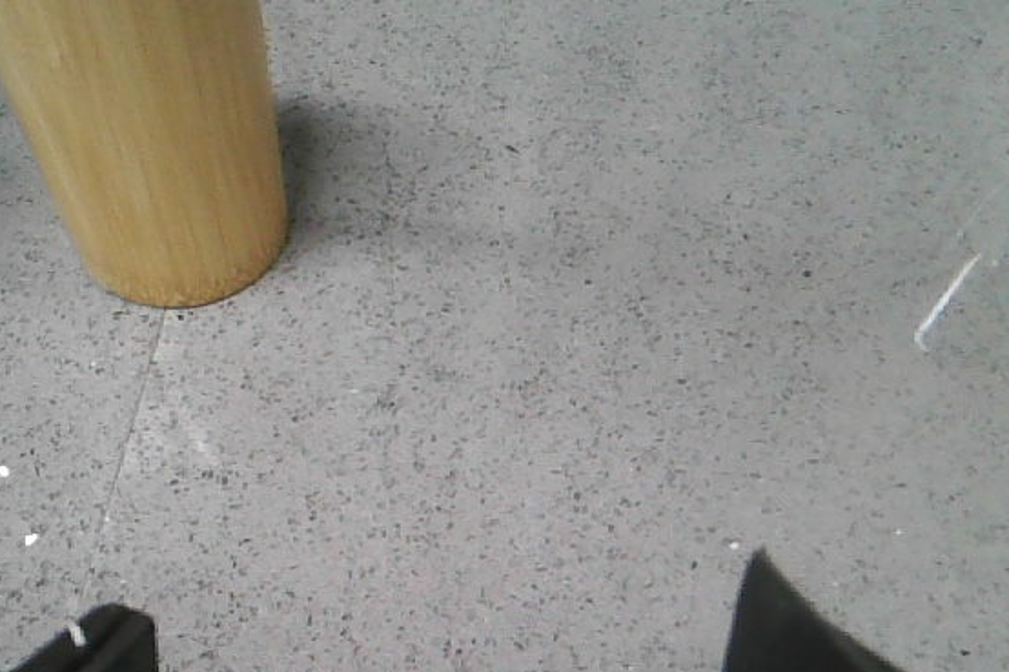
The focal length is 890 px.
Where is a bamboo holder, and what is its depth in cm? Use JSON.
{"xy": [141, 99], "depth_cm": 24.9}
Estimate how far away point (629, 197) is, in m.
0.360
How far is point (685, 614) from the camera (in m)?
0.271
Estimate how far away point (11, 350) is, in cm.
31.8
